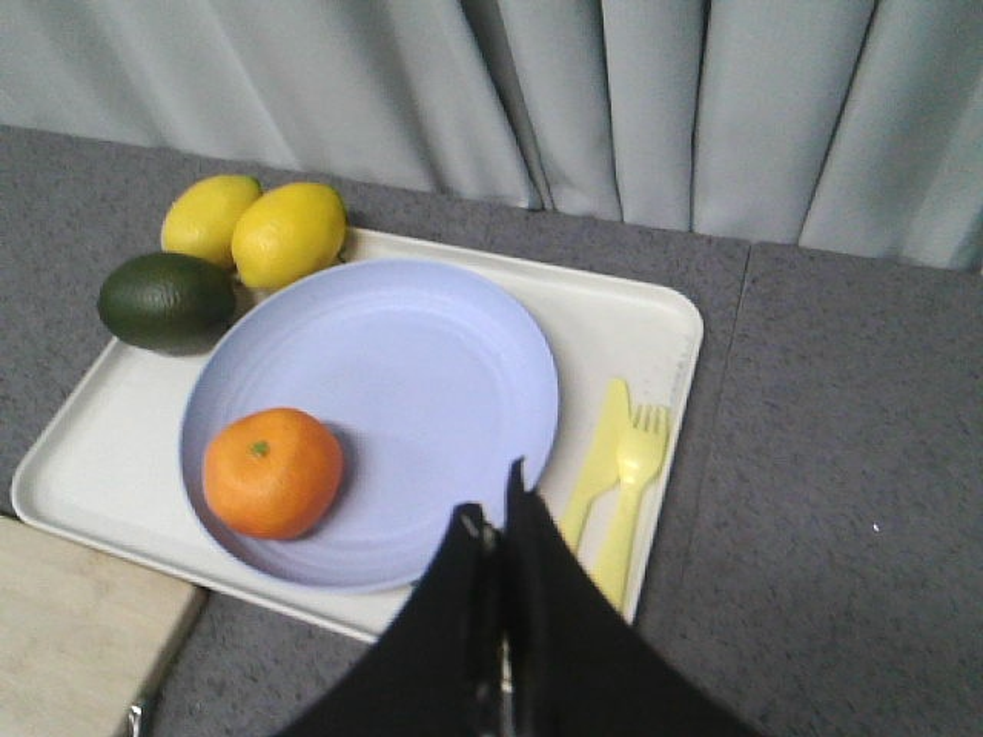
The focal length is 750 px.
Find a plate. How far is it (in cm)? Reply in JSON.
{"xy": [415, 356], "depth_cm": 49.0}
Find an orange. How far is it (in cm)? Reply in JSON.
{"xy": [274, 464], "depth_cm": 38.8}
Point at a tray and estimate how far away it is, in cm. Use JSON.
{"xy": [97, 482], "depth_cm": 46.3}
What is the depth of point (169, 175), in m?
0.612
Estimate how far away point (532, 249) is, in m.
0.533
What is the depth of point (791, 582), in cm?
39.3
